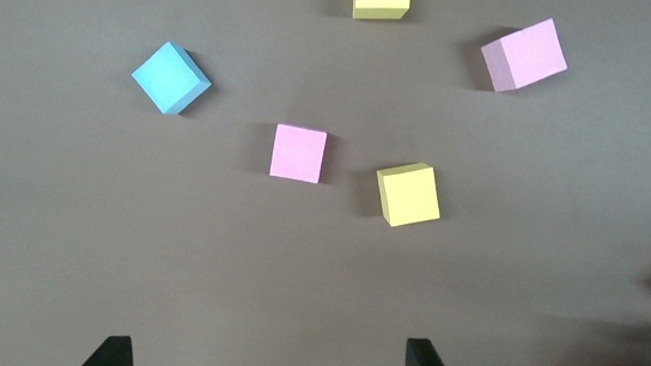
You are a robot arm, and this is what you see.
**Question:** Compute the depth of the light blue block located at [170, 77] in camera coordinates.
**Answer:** About 546 mm.

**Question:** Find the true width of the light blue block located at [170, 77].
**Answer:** About 67 mm.

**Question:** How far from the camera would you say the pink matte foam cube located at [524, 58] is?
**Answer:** About 522 mm.

